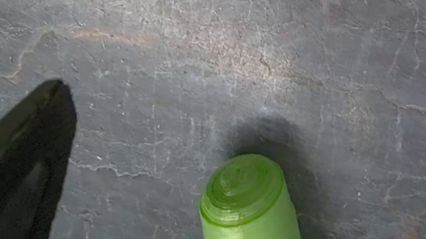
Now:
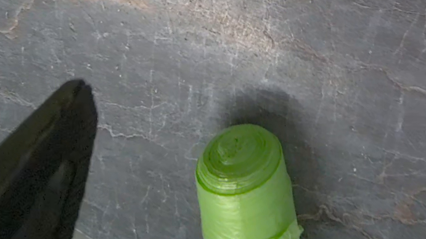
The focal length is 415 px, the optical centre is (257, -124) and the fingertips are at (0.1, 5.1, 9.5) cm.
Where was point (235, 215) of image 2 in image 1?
out of view
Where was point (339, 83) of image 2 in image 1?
[337, 106]
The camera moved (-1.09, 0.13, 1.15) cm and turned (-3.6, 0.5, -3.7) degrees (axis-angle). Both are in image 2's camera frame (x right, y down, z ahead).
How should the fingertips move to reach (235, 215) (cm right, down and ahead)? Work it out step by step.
Match in image 1: out of view, so can't triangulate
Estimated depth: about 20.8 cm
Right of the camera: about -1.1 cm
Down from the camera: about 15.9 cm
From the fingertips = (right, down, depth) - fingertips = (-1.1, 15.9, 20.8) - (0.1, 5.1, 9.5) = (-1.2, 10.8, 11.3) cm
Between the fingers? no
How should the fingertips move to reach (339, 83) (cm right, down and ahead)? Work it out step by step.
Match in image 1: (337, 106)
Lens distortion: small
Without the rotation = (337, 106) rotated by (3.6, -0.5, 3.7) degrees = (317, 77)
Parallax in x = 317 - 339 = -22 px
Pixels from centre = 317 - 257 = 60 px
Depth = (focal length * move right - pixels from centre * move ahead) / parallax = (415 * (-1.09) - 60 * 1.15) / (-22) = (-452.35 - 69) / (-22) = -521.35 / (-22) = 23.7 cm
Right of the camera: about 4.7 cm
Down from the camera: about 11.1 cm
From the fingertips = (right, down, depth) - fingertips = (4.7, 11.1, 23.7) - (0.1, 5.1, 9.5) = (4.6, 6.0, 14.2) cm
Between the fingers? no
